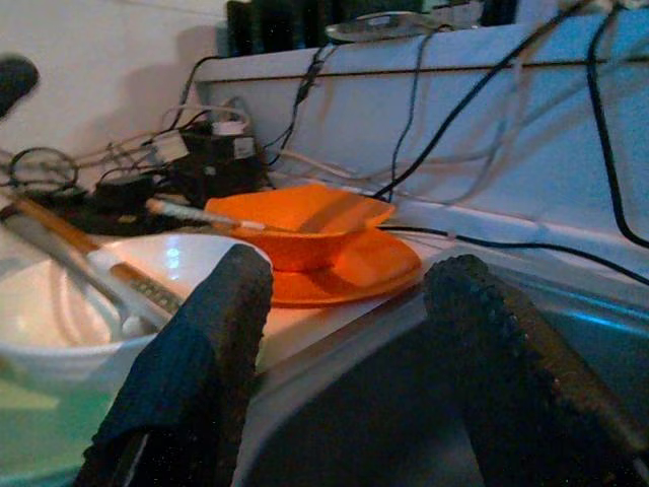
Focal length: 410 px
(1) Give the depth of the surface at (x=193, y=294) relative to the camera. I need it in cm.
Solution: Approximately 8.0 centimeters.
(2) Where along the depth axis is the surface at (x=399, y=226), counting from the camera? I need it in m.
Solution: Roughly 0.509 meters.
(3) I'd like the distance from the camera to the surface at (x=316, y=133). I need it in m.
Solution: Estimated at 0.622 meters.
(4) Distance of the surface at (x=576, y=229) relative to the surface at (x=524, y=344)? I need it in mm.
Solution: Approximately 406 millimeters.
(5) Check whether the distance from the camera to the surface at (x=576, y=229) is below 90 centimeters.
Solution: yep
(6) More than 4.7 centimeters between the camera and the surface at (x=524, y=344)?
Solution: yep
